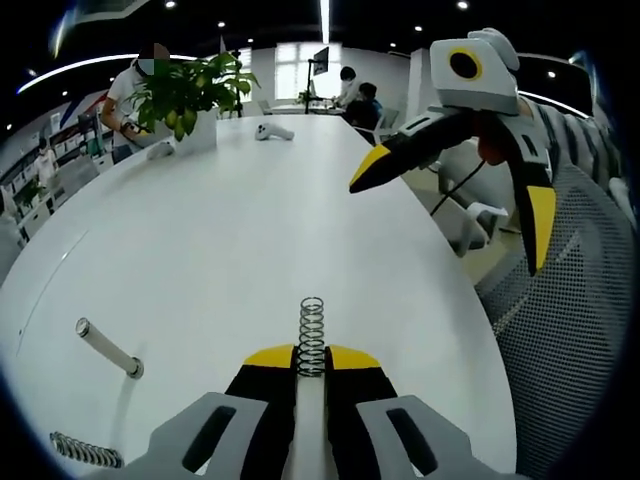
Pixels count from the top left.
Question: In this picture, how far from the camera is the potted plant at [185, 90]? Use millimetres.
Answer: 352 mm

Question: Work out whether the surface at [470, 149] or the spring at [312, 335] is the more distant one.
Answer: the surface at [470, 149]

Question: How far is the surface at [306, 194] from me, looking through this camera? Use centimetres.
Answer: 28.3 cm

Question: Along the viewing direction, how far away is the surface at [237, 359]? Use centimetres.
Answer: 11.3 cm

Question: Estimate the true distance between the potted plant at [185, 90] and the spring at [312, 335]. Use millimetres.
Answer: 614 mm

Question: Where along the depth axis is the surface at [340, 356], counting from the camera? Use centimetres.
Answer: 9.2 cm

